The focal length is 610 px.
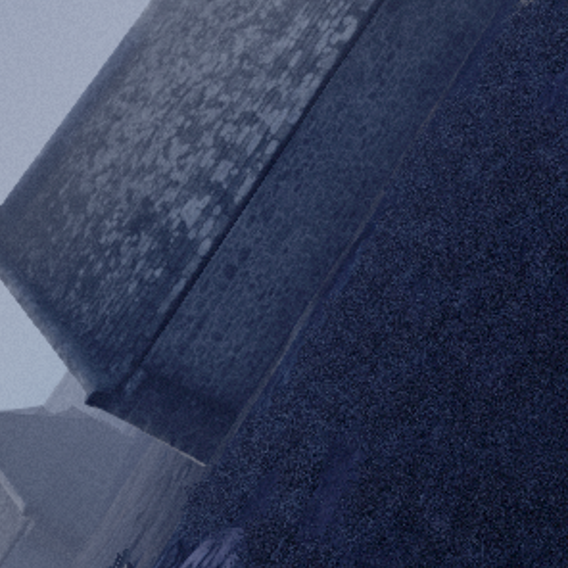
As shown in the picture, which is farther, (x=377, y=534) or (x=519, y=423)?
(x=377, y=534)

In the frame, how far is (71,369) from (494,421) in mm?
13735

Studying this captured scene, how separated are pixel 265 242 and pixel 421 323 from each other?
30.0 feet

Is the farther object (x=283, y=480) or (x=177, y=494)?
(x=177, y=494)

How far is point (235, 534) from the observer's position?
10.6m

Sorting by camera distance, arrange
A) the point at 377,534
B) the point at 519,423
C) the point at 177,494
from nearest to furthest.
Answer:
the point at 519,423 → the point at 377,534 → the point at 177,494

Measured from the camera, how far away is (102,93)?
21.1 metres

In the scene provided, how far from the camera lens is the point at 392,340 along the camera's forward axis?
769 cm

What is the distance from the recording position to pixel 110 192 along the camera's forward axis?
18854mm

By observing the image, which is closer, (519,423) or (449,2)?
(519,423)

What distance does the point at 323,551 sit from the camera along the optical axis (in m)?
6.37

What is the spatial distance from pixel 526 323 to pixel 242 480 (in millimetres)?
6650

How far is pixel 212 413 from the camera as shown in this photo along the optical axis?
16.1 meters

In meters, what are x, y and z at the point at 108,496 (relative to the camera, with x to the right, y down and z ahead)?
(-9.19, 11.39, 36.86)

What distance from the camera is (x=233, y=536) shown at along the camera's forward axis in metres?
10.6

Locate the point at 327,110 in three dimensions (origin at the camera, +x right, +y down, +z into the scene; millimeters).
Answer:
(1192, -4621, 15923)

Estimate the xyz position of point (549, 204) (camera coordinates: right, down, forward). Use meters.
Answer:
(2.71, -0.81, 5.86)

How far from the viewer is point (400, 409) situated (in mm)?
6405

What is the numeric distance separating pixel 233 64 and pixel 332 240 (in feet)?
20.1

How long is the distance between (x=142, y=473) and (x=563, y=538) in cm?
2637

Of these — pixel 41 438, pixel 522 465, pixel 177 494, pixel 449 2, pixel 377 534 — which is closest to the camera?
pixel 522 465

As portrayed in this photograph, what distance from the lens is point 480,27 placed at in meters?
16.0

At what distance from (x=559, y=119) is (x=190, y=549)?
33.1 ft
